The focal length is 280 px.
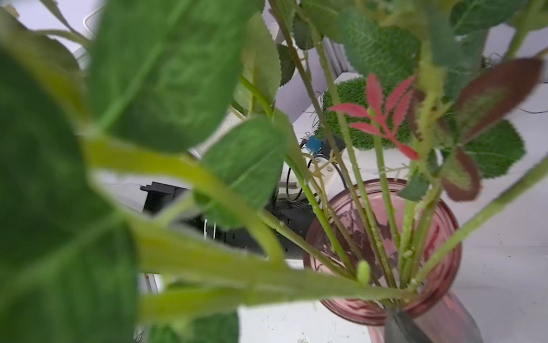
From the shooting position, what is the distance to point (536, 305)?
0.934ft

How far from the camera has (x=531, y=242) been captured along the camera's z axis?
321 millimetres

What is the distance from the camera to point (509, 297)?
0.300 metres

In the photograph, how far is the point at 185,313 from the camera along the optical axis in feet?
0.209

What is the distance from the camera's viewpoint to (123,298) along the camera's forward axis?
0.160ft

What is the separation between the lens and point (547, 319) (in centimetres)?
27.4

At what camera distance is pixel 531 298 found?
0.291 meters

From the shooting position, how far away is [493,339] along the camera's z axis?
0.285m
